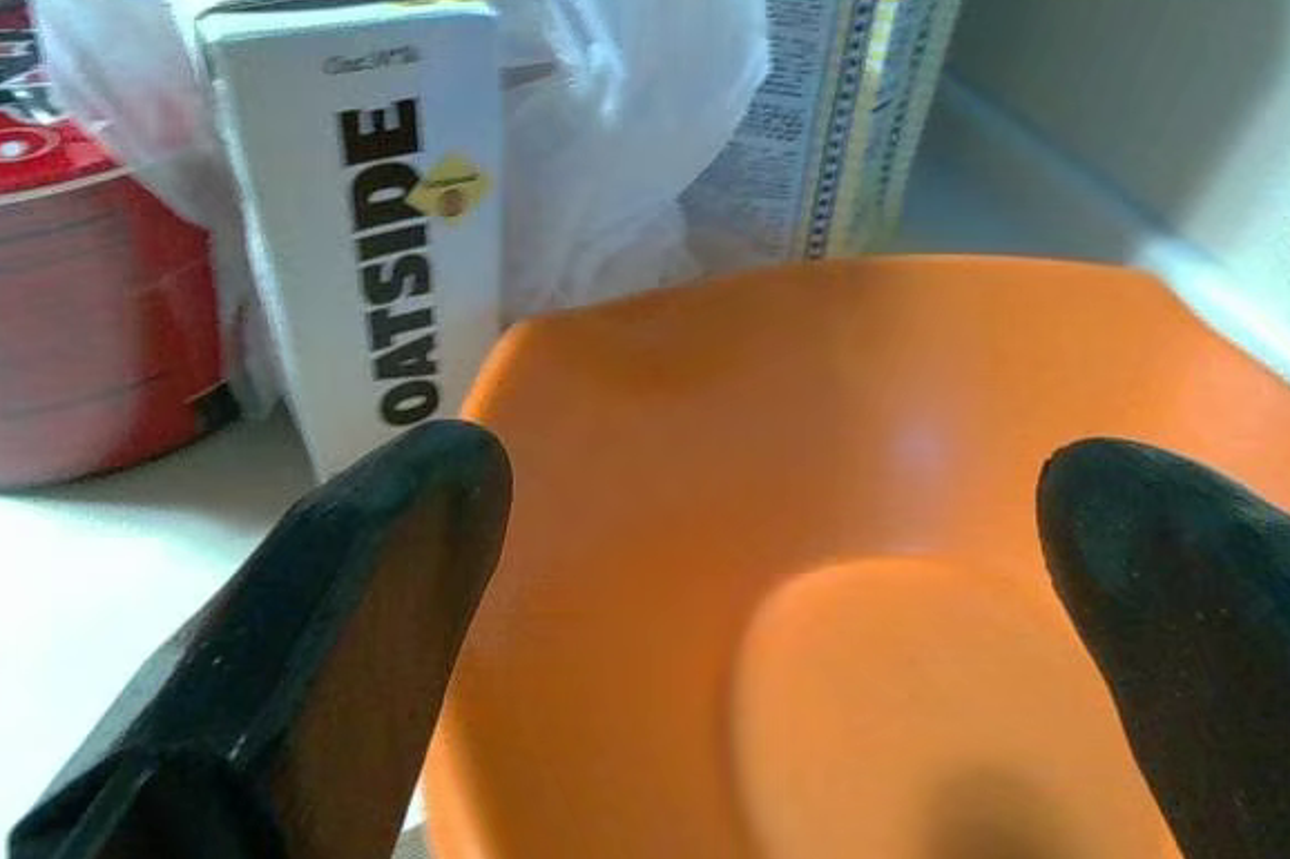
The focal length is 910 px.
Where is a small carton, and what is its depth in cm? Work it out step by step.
Pixel: (349, 61)
Endpoints: (246, 216), (498, 141)
Apparent size = √((498 − 246)² + (216 − 141)²) = 263 px
True size ≈ 4.4 cm
Distance from the camera = focal length × true size ÷ apparent size = 910 × 4.4 ÷ 263 = 15.2 cm
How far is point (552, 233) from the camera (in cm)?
18.9
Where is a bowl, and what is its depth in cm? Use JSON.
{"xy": [775, 683], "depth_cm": 18.8}
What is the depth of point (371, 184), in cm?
15.7
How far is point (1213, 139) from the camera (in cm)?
26.1
